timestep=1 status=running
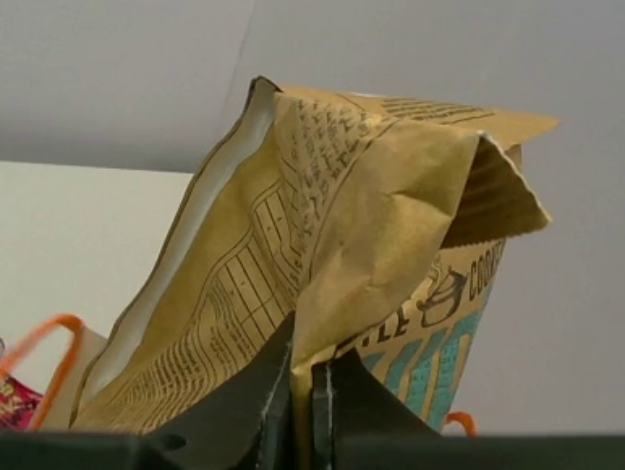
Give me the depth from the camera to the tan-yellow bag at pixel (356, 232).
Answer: 10.3 cm
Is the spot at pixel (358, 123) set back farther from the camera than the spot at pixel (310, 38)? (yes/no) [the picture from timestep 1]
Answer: no
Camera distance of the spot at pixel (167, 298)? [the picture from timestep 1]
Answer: 21.2 cm
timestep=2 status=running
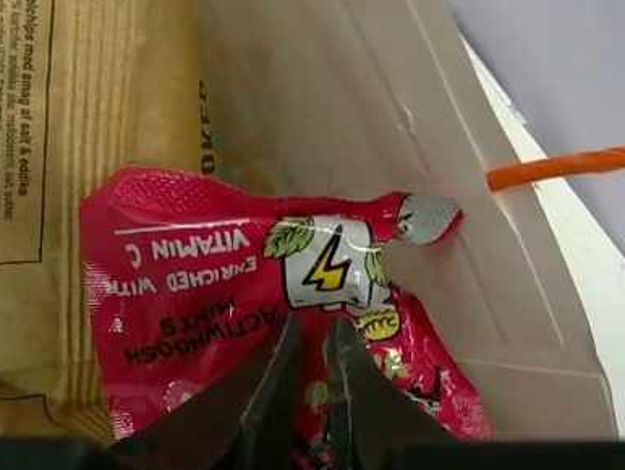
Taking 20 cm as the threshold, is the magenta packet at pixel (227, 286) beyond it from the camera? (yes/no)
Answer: no
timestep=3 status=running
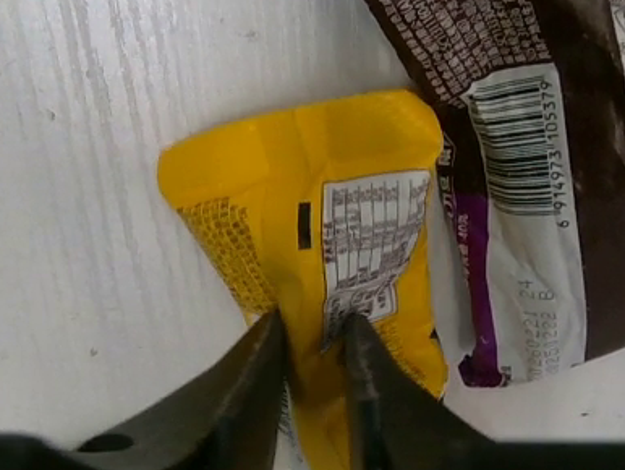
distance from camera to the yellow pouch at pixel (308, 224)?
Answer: 13.1 cm
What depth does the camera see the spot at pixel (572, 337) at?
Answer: 14.1 cm
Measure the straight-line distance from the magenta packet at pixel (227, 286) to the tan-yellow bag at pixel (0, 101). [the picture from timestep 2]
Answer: 5.8 cm
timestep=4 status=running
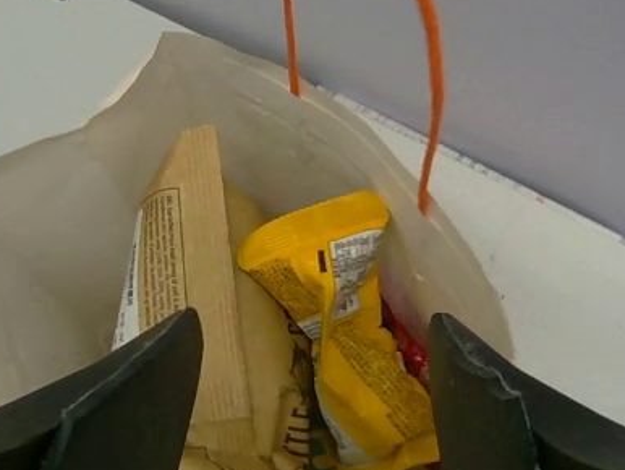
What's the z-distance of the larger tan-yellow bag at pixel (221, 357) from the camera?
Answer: 24.8 cm
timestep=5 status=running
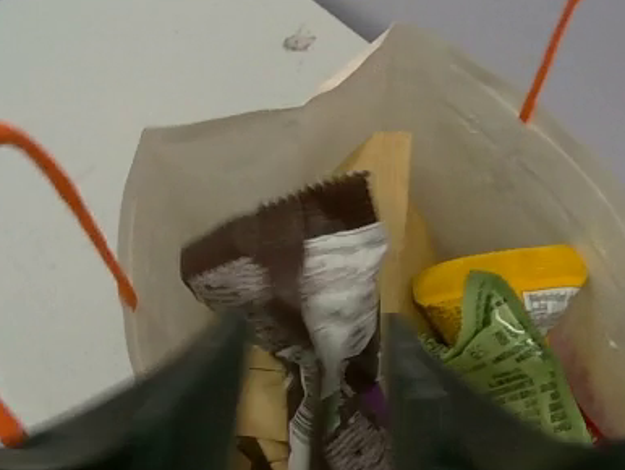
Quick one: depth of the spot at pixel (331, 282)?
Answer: 17.7 cm
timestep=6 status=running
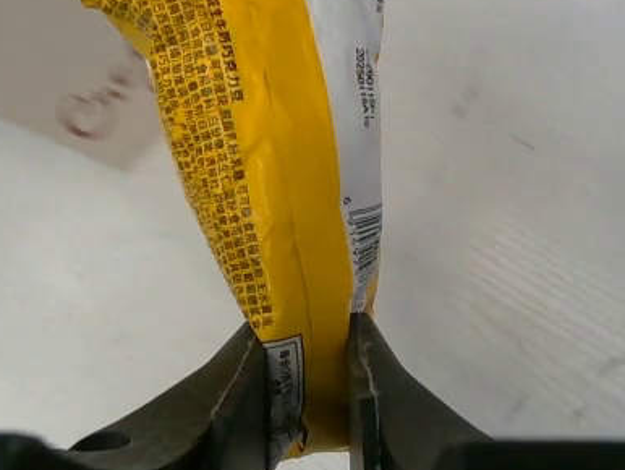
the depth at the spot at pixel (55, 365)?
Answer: 31.6 cm
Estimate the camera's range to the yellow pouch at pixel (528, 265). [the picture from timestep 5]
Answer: 23.2 cm
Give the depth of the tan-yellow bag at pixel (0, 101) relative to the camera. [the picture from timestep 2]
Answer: 13.0 cm
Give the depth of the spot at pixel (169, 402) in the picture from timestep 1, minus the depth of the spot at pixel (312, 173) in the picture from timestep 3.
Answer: 5.7 cm
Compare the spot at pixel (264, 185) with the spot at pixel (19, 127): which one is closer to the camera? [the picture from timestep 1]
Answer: the spot at pixel (264, 185)
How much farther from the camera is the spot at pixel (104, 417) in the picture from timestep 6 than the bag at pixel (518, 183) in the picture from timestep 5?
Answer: 5.7 cm
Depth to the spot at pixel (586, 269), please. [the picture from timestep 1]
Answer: 38.5 cm
